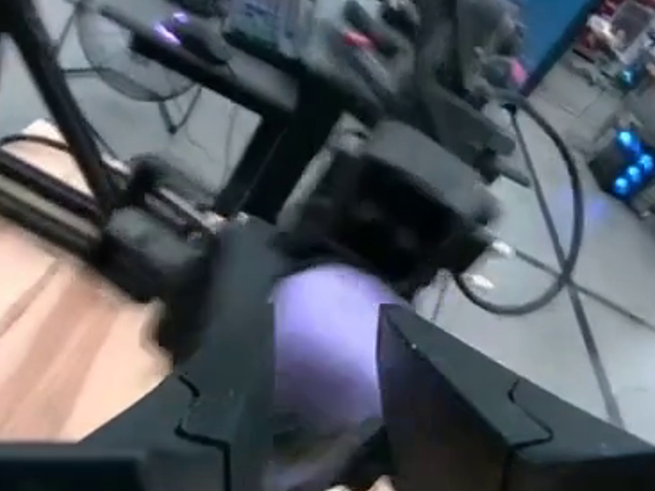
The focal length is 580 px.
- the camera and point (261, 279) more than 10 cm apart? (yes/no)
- Yes.
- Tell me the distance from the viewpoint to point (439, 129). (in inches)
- Approx. 10.8 in.
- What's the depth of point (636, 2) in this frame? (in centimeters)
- Approx. 563.5 cm.
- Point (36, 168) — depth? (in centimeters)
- Approx. 62.7 cm.
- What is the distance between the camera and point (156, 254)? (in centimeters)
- Approx. 22.0 cm.
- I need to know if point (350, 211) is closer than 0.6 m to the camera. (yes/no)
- Yes.
